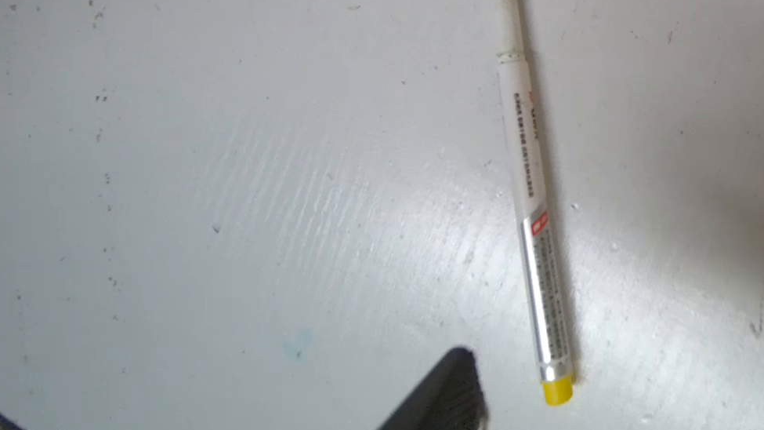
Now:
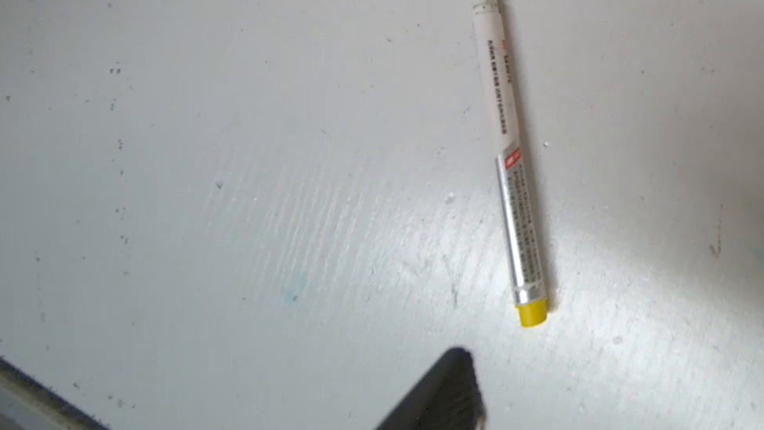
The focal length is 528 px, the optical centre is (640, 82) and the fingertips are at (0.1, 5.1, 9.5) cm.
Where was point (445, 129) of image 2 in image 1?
[465, 181]
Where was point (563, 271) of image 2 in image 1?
[590, 342]
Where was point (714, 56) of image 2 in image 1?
[760, 119]
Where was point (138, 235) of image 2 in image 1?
[127, 276]
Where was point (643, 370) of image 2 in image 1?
out of view
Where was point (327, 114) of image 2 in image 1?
[335, 159]
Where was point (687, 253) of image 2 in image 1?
[725, 330]
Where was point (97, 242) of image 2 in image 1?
[83, 282]
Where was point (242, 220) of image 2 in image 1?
[241, 267]
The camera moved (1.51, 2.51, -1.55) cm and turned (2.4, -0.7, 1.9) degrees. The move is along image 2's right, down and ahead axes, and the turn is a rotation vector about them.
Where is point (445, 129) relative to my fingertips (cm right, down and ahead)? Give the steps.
Match in image 1: (465, 181)
Lens distortion: small
With the camera's turn undone = (465, 181) rotated by (-2.4, 0.7, -1.9) degrees = (474, 209)
Parallax in y = 209 - 129 = 80 px
Pixels from centre = 209 - 82 = 127 px
Depth = (focal length * move down - pixels from centre * move ahead) / parallax = (528 * 2.51 - 127 * (-1.55)) / 80 = (1325.28 - (-196.85)) / 80 = 1522.13 / 80 = 19.0 cm
Right of the camera = (x - centre x) * depth / focal length = (445 - 640) * 19.0 / 528 = -7.0 cm
Down from the camera = (y - centre y) * depth / focal length = (129 - 82) * 19.0 / 528 = 1.7 cm
From the fingertips = (right, down, depth) - fingertips = (-7.0, 1.7, 19.0) - (0.1, 5.1, 9.5) = (-7.1, -3.4, 9.5) cm
Is that point where the fingertips would close? no
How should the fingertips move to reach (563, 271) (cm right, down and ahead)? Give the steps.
Match in image 1: (590, 342)
Lens distortion: small
With the camera's turn undone = (590, 342) rotated by (-2.4, 0.7, -1.9) degrees = (605, 371)
Parallax in y = 371 - 271 = 100 px
Pixels from centre = 371 - 82 = 289 px
Depth = (focal length * move down - pixels from centre * move ahead) / parallax = (528 * 2.51 - 289 * (-1.55)) / 100 = (1325.28 - (-447.95)) / 100 = 1773.23 / 100 = 17.7 cm
Right of the camera ~ -2.6 cm
Down from the camera ~ 6.0 cm
From the fingertips = (right, down, depth) - fingertips = (-2.6, 6.0, 17.7) - (0.1, 5.1, 9.5) = (-2.7, 0.9, 8.2) cm
Is that point where the fingertips would close? no
